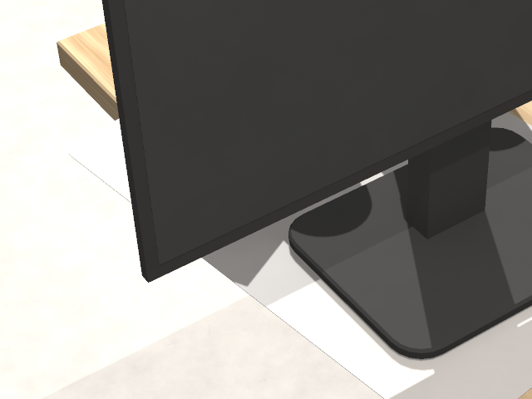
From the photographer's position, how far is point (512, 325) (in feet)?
3.23

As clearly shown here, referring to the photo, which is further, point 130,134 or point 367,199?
point 367,199

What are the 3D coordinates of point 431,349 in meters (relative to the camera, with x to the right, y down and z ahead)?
(0.113, 0.102, 0.957)

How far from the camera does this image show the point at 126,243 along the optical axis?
95.42 inches

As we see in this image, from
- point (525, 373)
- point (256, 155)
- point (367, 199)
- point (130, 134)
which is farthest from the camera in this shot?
point (367, 199)

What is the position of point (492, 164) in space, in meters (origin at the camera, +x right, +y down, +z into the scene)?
(0.177, -0.028, 1.100)

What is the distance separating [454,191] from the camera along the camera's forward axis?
1.02 meters

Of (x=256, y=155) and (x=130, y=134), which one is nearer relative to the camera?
(x=130, y=134)

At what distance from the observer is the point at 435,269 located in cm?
101.5

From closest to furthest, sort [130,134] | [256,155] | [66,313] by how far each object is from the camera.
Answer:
[130,134]
[256,155]
[66,313]

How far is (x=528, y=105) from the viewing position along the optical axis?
1.17 meters

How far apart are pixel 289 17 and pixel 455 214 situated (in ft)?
0.92

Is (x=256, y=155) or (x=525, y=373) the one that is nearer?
(x=256, y=155)

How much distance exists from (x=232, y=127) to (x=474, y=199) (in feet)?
0.88

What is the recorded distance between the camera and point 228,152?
0.85 m

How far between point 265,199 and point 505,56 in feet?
0.65

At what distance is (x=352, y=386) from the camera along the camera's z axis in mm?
2156

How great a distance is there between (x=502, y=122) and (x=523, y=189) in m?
0.10

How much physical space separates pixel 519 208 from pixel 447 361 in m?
0.16

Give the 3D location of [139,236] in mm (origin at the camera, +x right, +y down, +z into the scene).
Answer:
(-77, 23, 858)

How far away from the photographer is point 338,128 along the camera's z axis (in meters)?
0.90

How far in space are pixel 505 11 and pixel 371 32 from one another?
4.50 inches

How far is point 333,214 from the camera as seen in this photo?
3.494 feet
